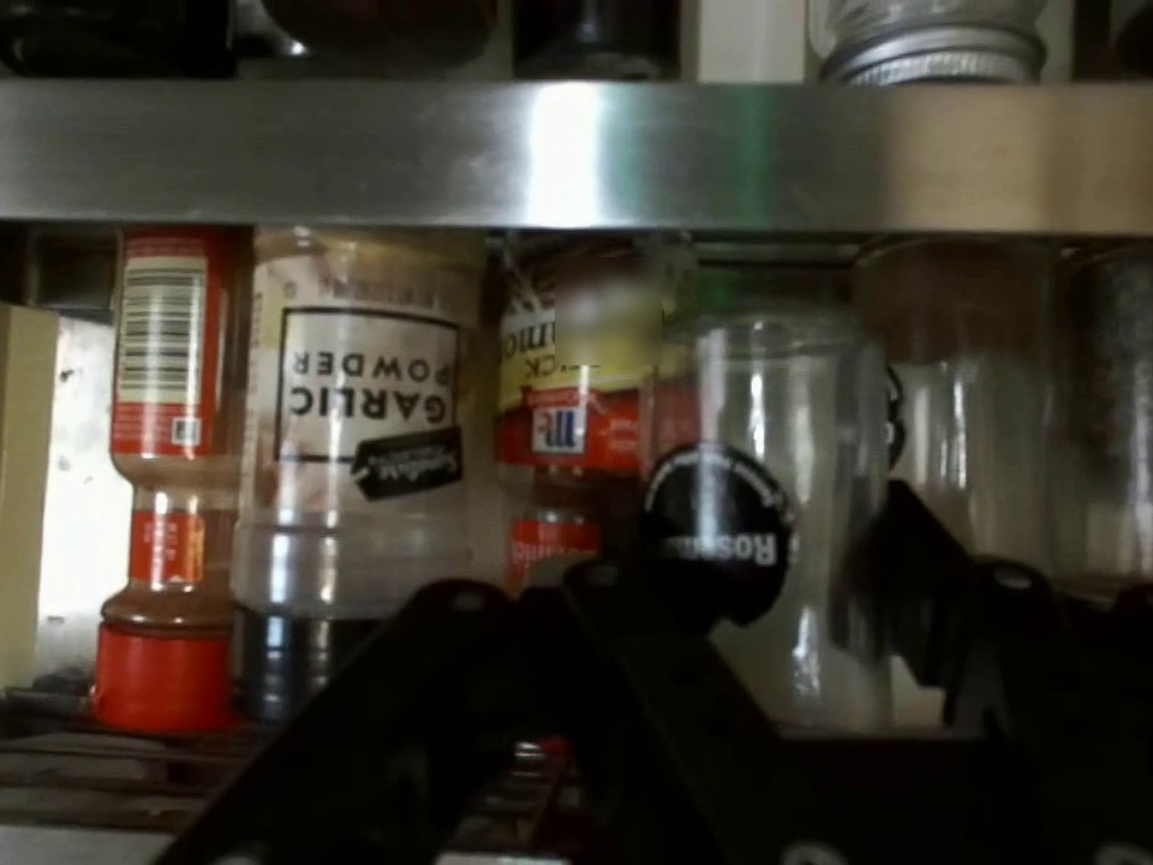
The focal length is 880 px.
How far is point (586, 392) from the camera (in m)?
0.18
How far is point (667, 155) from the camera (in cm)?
14.4
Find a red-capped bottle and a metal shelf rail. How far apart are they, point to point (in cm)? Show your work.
Red-capped bottle: at (167, 674), depth ≈ 17.9 cm
Metal shelf rail: at (293, 156), depth ≈ 14.9 cm
Offset in the image plane ≈ 10.2 cm
Depth offset = 17.9 - 14.9 = 3.0 cm
Total distance = √(offset in the image plane² + depth offset²) = √(10.2² + 3.0²) = 10.6 cm
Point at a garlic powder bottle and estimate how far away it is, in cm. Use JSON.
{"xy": [359, 361], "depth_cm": 15.6}
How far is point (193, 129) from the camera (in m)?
0.15
